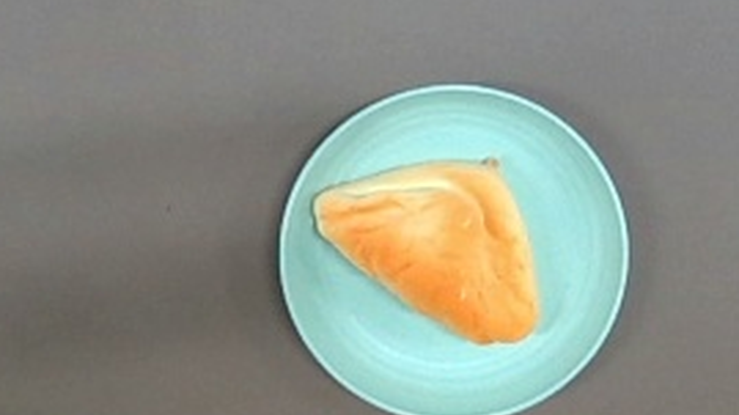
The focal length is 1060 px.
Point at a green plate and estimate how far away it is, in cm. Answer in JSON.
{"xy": [396, 358], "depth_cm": 62.2}
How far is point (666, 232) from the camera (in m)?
0.624
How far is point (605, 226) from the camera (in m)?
0.612
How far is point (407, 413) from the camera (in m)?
0.619
